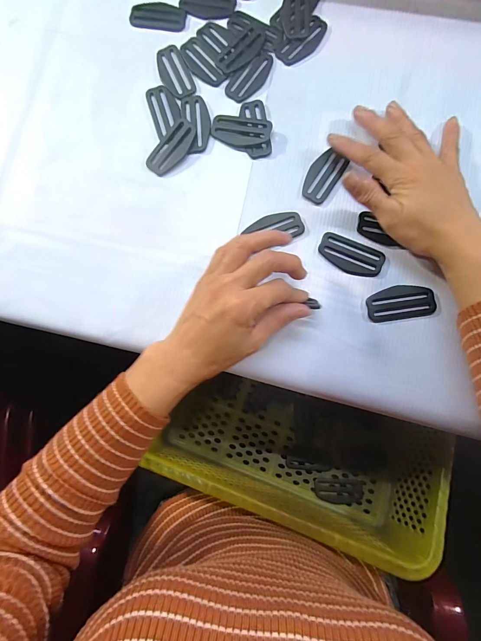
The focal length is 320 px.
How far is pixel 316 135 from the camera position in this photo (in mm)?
315

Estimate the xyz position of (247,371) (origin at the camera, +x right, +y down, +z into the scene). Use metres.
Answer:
(0.006, 0.046, 0.294)

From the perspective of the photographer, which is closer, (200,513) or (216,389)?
(200,513)

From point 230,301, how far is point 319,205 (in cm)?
14.7

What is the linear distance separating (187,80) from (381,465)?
51.5cm

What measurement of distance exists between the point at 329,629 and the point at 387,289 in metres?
0.243

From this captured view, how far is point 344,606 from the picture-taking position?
19.4cm

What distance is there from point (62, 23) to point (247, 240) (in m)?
0.352

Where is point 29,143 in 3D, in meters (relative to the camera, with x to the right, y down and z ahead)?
(-0.220, -0.185, 0.337)

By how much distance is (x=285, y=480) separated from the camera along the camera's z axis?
0.424m

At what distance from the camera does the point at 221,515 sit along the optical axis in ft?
1.180

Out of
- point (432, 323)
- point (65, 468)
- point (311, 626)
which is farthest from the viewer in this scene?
point (432, 323)

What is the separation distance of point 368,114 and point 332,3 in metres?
0.148

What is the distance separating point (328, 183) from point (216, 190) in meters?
0.108

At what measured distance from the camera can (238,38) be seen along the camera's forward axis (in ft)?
1.089

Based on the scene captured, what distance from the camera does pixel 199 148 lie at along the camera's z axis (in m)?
0.322

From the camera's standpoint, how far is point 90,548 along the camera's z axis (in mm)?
422

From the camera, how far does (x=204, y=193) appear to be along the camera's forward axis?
0.318 metres

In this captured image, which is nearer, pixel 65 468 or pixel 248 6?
pixel 65 468

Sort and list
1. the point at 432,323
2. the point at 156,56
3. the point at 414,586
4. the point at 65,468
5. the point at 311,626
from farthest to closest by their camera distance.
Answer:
the point at 414,586 > the point at 156,56 > the point at 432,323 > the point at 65,468 > the point at 311,626

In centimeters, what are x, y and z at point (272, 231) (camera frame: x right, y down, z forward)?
(2.5, -7.0, 25.4)

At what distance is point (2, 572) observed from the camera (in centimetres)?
21.3

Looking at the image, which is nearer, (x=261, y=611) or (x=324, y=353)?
(x=261, y=611)
